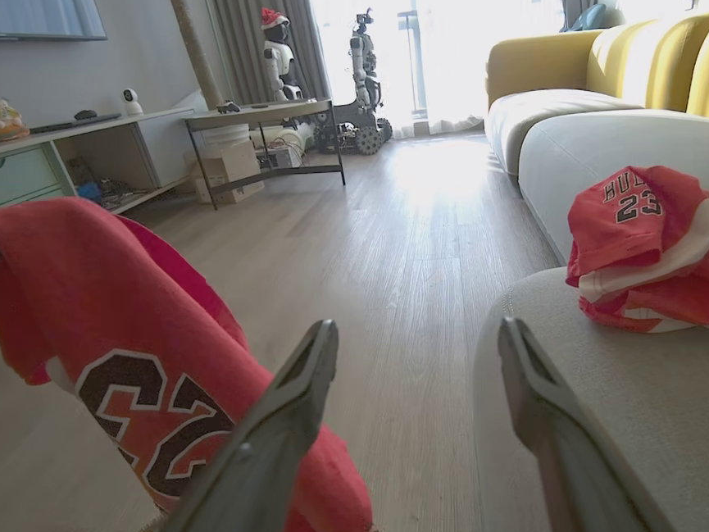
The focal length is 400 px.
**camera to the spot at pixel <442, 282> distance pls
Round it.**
The depth is 4 feet.

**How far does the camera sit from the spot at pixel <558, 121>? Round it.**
4 feet, roughly.

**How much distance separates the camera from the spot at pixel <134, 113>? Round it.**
The camera is 8 feet from the spot at pixel <134, 113>.

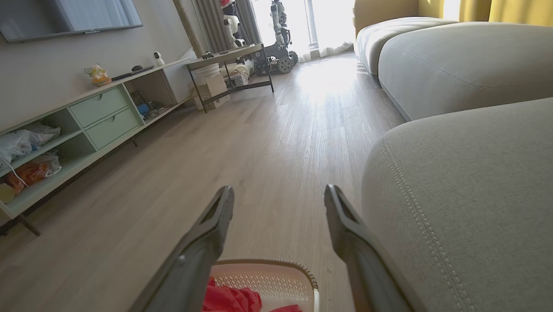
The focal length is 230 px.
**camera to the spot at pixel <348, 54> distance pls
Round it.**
The depth is 11 feet.

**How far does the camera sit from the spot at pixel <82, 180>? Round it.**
5 feet, roughly.

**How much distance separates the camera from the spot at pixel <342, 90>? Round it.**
The camera is 6 feet from the spot at pixel <342, 90>.

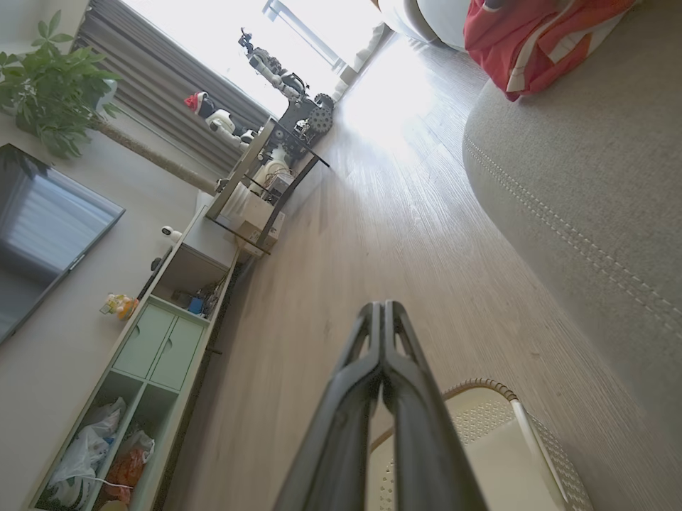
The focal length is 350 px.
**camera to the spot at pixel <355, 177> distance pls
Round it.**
The depth is 6 feet.

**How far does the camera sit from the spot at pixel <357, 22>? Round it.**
11 feet, roughly.

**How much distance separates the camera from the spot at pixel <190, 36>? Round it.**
The camera is 11 feet from the spot at pixel <190, 36>.

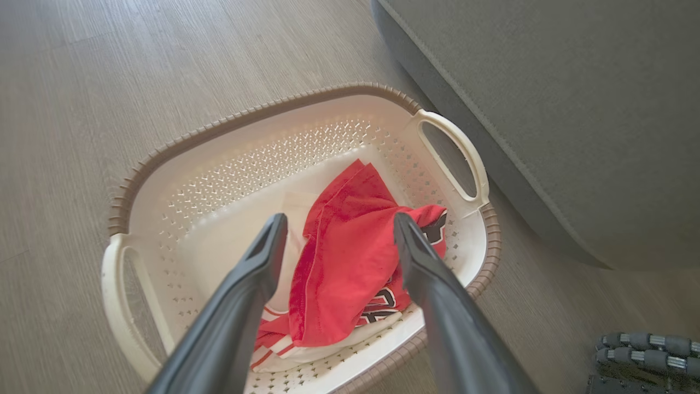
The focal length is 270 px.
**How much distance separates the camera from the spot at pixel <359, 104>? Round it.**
The camera is 1 foot from the spot at pixel <359, 104>.

